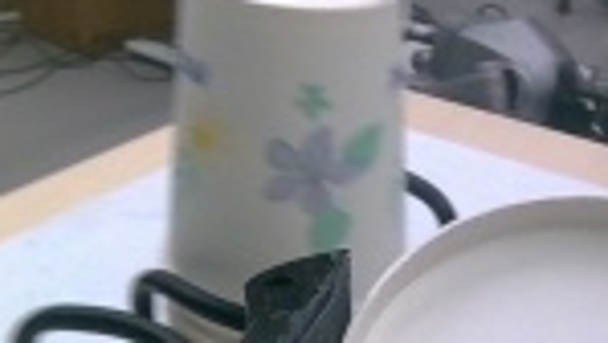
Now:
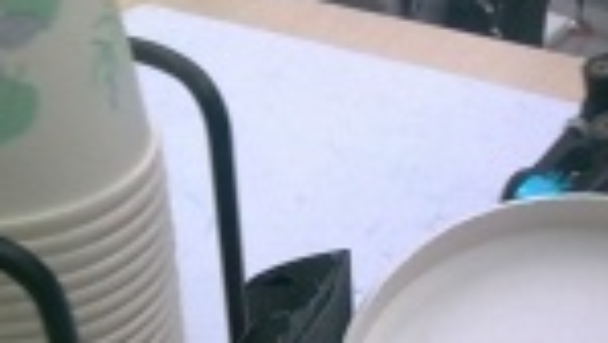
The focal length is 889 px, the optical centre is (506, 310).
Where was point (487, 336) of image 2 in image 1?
moved
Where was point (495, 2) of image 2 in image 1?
[598, 100]
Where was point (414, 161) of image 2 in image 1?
hidden
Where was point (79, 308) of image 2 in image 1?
out of view
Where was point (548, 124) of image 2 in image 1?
out of view
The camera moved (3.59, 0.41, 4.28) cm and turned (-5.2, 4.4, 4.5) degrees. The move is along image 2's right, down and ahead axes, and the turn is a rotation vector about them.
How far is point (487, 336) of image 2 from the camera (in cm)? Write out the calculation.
In image 1: it moved, so can't triangulate
Depth ≈ 9.5 cm
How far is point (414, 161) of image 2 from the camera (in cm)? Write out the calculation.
In image 1: hidden, so can't triangulate
Depth ≈ 46.8 cm
